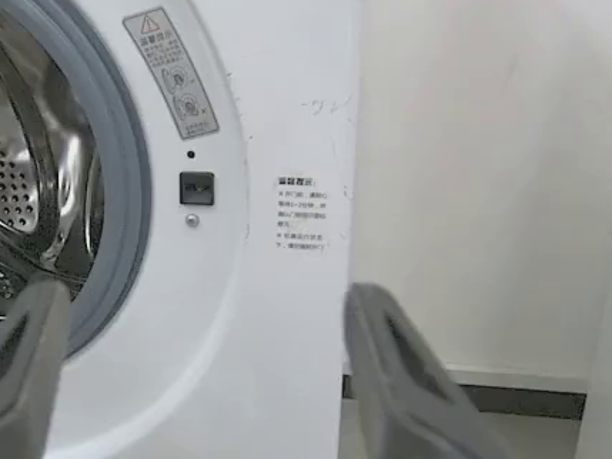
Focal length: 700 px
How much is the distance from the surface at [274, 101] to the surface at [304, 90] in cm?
About 1.8 centimetres apart.
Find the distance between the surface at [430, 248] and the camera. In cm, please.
I'd estimate 97.0 centimetres.
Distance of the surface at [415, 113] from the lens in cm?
Looks like 91.0 centimetres.
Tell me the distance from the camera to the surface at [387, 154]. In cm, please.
Looks like 93.0 centimetres.
